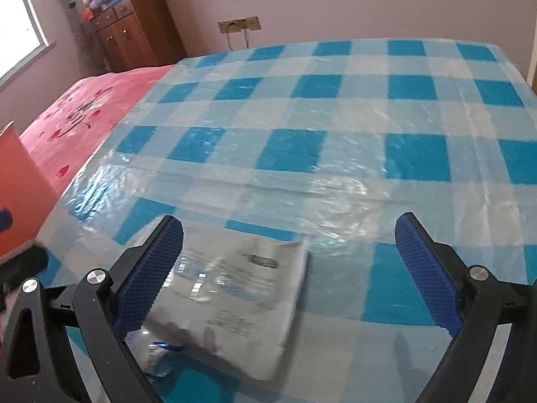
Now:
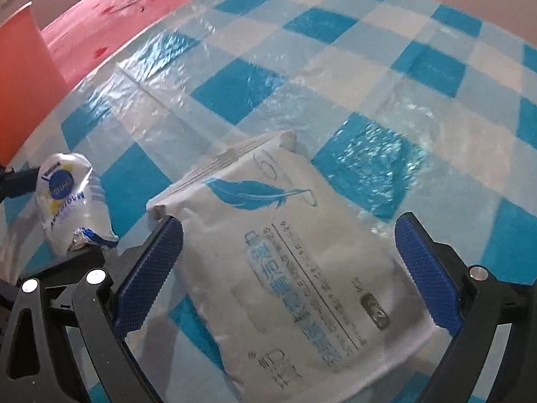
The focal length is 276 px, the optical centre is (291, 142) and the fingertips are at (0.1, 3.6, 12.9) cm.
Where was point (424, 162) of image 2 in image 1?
[326, 137]
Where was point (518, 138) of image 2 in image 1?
[390, 99]
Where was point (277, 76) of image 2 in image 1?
[220, 128]
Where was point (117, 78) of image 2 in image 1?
[105, 168]
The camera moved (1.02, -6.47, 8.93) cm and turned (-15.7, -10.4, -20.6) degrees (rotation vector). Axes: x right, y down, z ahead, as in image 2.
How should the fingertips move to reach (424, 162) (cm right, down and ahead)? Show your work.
Same point in image 1: (326, 137)
Lens distortion: large, but it has little effect on this depth
With the camera's turn undone = (326, 137) rotated by (15.7, 10.4, 20.6) degrees = (394, 82)
Disparity in y = 82 - 162 = -80 px
Pixels from centre = 82 - 142 = -60 px
Depth = (focal length · move down - pixels from centre · move ahead) / disparity = (276 · (-6.47) - (-60) · 8.93) / (-80) = (-1785.72 - (-535.8)) / (-80) = -1249.92 / (-80) = 15.6 cm
Right of the camera ≈ 8.2 cm
Down from the camera ≈ 1.2 cm
Offset = (right, down, depth) - fingertips = (8.2, 1.2, 15.6) - (0.1, 3.6, 12.9) = (8.1, -2.4, 2.7) cm
Would the fingertips close on that exact spot? no
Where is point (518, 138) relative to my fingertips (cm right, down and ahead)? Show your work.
Same point in image 1: (390, 99)
Lens distortion: large, but it has little effect on this depth
With the camera's turn undone = (390, 99) rotated by (15.7, 10.4, 20.6) degrees = (485, 65)
Disparity in y = 65 - 138 = -73 px
Pixels from centre = 65 - 142 = -77 px
Depth = (focal length · move down - pixels from centre · move ahead) / disparity = (276 · (-6.47) - (-77) · 8.93) / (-73) = (-1785.72 - (-687.61)) / (-73) = -1098.11 / (-73) = 15.0 cm
Right of the camera ≈ 16.5 cm
Down from the camera ≈ -0.3 cm
Offset = (right, down, depth) - fingertips = (16.5, -0.3, 15.0) - (0.1, 3.6, 12.9) = (16.4, -3.9, 2.1) cm
Would the fingertips close on that exact spot? no
